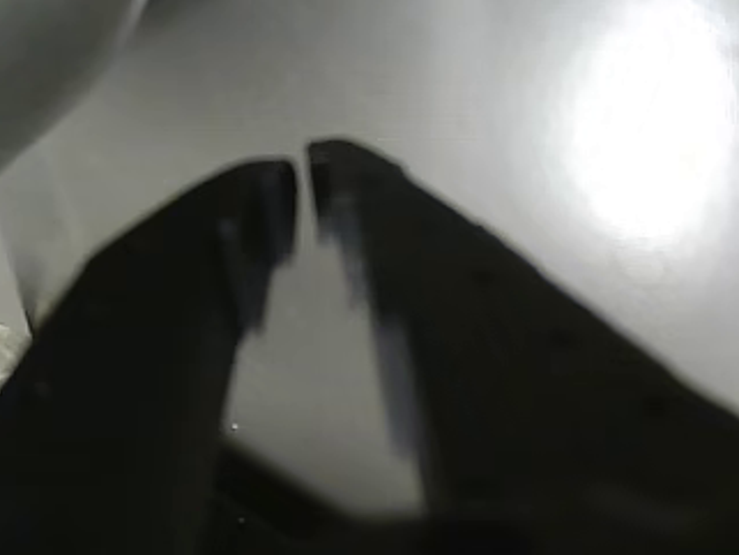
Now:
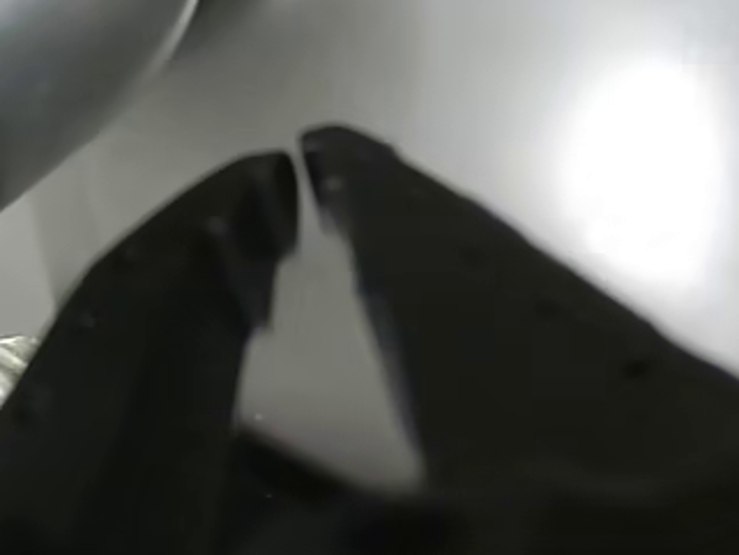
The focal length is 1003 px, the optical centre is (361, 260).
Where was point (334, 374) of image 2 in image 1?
[320, 388]
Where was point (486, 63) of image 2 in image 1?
[508, 69]
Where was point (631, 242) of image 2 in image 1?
[674, 294]
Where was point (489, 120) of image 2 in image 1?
[508, 137]
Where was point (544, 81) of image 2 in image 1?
[580, 98]
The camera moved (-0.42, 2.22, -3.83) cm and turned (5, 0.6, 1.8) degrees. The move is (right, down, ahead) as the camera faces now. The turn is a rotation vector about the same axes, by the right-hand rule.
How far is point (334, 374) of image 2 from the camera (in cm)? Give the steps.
Match in image 1: (320, 388)
Lens distortion: small
Corrected for the turn = (320, 388) rotated by (-5, -0.6, -1.8) degrees = (314, 480)
Parallax in y = 480 − 374 = 106 px
Pixels from centre = 480 − 260 = 220 px
Depth = (focal length × move down − pixels from centre × move ahead) ÷ parallax = (1003 × 2.22 − 220 × (-3.83)) ÷ 106 = (2226.66 − (-842.6)) ÷ 106 = 3069.26 ÷ 106 = 29.0 cm
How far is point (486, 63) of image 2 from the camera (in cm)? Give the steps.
Match in image 1: (508, 69)
Lens distortion: small
Corrected for the turn = (508, 69) rotated by (-5, -0.6, -1.8) degrees = (491, 154)
Parallax in y = 154 − 63 = 91 px
Pixels from centre = 154 − 260 = -106 px
Depth = (focal length × move down − pixels from centre × move ahead) ÷ parallax = (1003 × 2.22 − (-106) × (-3.83)) ÷ 91 = (2226.66 − 405.98) ÷ 91 = 1820.68 ÷ 91 = 20.0 cm
